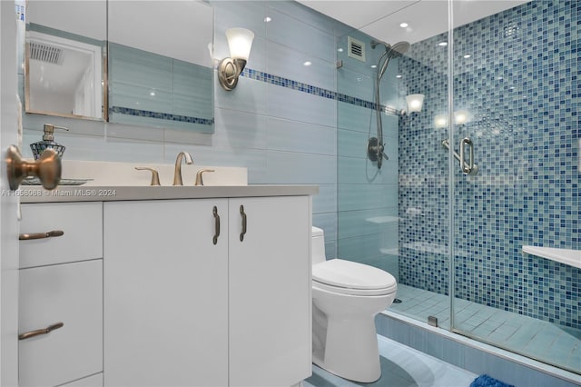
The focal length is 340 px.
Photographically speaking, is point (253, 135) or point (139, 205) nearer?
point (139, 205)

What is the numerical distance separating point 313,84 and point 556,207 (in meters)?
1.62

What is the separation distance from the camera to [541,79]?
183 centimetres

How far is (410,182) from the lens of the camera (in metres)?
2.34

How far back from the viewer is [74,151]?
4.66 feet

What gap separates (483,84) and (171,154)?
71.9 inches

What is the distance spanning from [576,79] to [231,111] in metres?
1.82

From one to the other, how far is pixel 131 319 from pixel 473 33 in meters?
2.31

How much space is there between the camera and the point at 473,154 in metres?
2.03

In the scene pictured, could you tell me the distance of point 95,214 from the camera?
918mm

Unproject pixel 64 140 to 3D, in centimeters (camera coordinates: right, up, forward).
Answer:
(-94, 22, 140)

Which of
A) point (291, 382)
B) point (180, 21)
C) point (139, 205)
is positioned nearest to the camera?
point (139, 205)

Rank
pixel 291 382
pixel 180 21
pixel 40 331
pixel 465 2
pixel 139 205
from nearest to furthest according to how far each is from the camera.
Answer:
pixel 40 331
pixel 139 205
pixel 291 382
pixel 180 21
pixel 465 2

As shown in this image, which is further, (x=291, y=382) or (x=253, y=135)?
(x=253, y=135)

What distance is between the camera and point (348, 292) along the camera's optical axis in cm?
156

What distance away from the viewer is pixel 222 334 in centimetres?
114

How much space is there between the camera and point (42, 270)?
0.84 meters

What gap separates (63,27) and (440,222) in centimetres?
224

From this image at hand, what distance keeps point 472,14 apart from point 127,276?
90.5 inches

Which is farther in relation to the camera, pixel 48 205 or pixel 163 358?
pixel 163 358

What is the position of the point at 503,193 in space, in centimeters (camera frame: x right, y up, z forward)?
(123, 0, 195)

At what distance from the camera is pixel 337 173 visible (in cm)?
252

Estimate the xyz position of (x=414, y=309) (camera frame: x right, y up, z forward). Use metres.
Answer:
(0.79, -0.74, 2.17)
